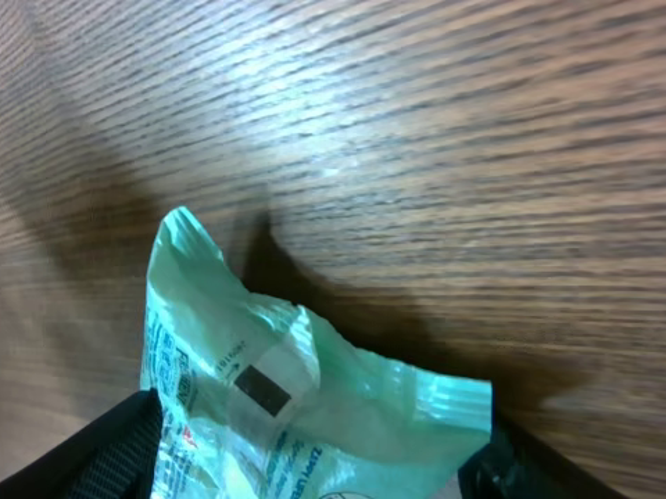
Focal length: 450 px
**How far is the green packet at (304,417) from where the fingertips are? Use metres. Round it. Number only.**
0.01

